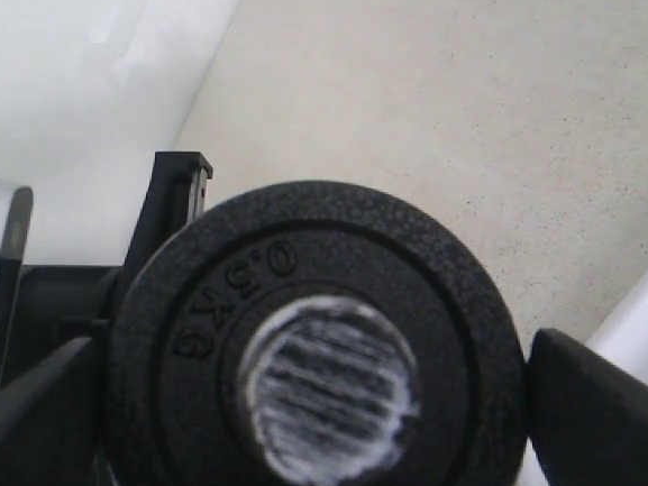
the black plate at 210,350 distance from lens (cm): 11
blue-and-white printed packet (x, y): not in frame
